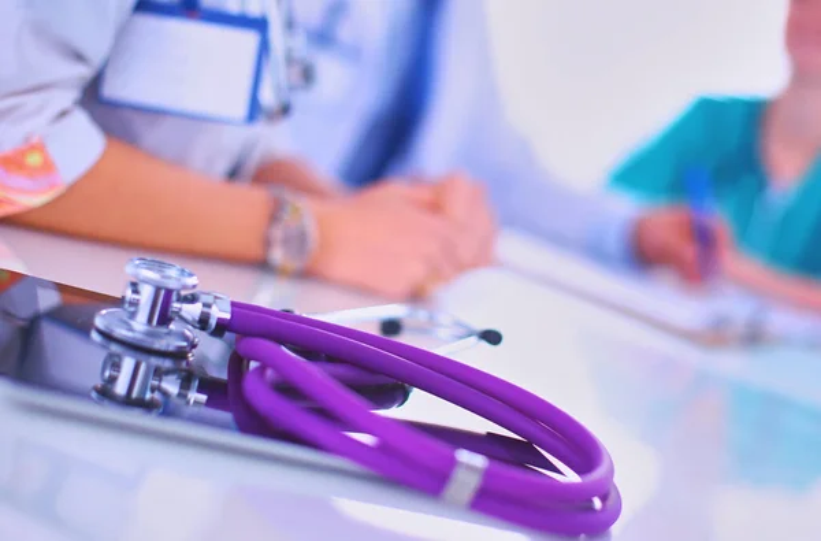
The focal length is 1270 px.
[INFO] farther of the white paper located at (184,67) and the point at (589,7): the point at (589,7)
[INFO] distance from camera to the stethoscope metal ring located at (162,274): 503 mm
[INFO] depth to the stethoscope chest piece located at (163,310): 512 mm
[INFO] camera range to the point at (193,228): 775 mm
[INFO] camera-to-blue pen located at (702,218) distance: 1462 mm
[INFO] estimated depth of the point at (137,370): 500 mm
